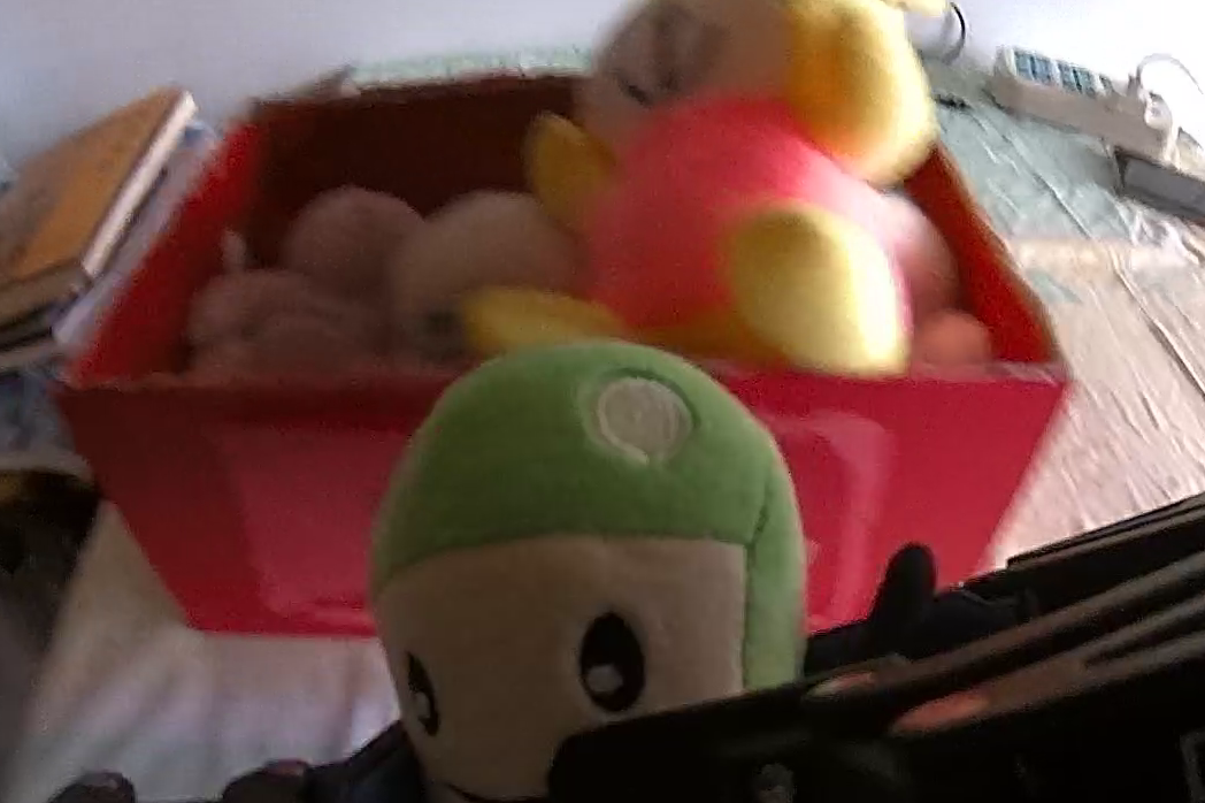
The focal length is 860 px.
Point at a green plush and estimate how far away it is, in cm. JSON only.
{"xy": [585, 540], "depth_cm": 11.9}
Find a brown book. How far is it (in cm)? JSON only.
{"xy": [55, 223], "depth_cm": 43.1}
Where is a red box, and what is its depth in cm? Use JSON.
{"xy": [247, 494], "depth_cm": 23.3}
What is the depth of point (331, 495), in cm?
23.3
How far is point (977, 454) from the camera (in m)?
0.232
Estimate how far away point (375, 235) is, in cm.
28.8
